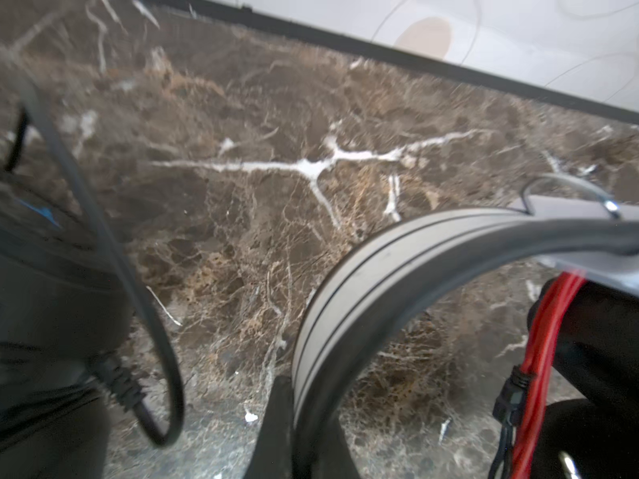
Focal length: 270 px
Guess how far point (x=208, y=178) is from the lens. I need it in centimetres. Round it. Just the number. 16
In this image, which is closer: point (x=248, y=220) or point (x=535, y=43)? point (x=248, y=220)
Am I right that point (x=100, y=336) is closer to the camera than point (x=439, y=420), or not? Yes.
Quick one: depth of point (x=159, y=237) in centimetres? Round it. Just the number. 15
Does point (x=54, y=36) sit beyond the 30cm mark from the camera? No.
